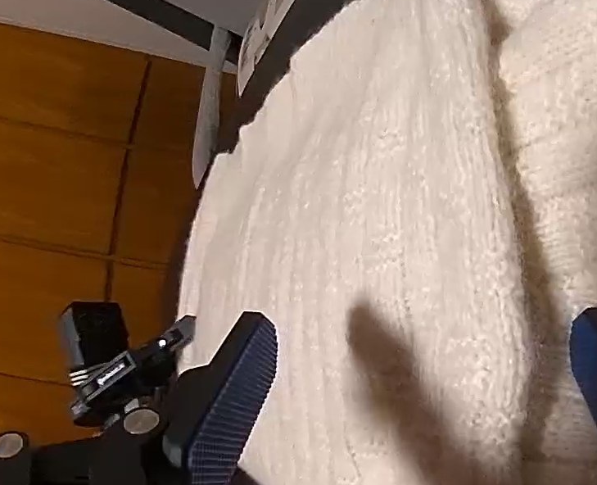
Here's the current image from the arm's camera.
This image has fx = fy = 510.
In terms of distance from the camera, by what margin does the surface at [318, 399] exceed the surface at [590, 24], in inches? Round it. Number only.
Answer:
4
So how far away from us is the surface at [488, 116] in this picture, in inches? Round it. Number only.
Answer:
5
Calculate the distance from the surface at [398, 117] to the surface at [590, 24]. Answer in inches. Round it. Number only.
Answer:
3
How far are the surface at [318, 399] and the surface at [54, 347] from each other, in inches? Round it. Number only.
Answer:
53
